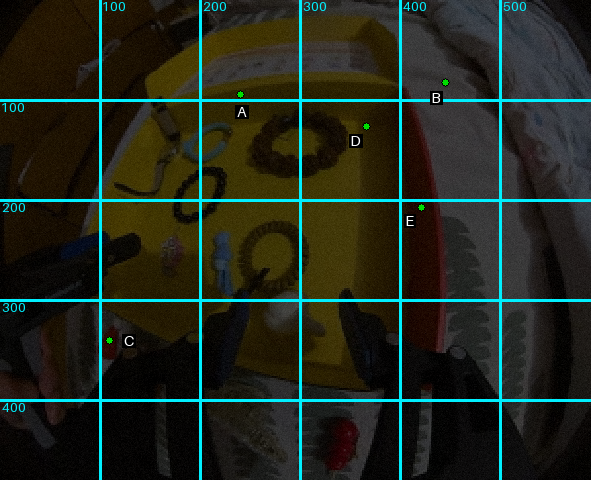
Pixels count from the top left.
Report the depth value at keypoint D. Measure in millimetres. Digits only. 223
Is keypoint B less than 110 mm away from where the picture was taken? No
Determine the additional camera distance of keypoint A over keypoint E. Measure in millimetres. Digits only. 79
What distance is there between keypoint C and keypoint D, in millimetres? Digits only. 381
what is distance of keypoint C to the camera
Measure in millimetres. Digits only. 179
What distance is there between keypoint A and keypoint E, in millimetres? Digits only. 221
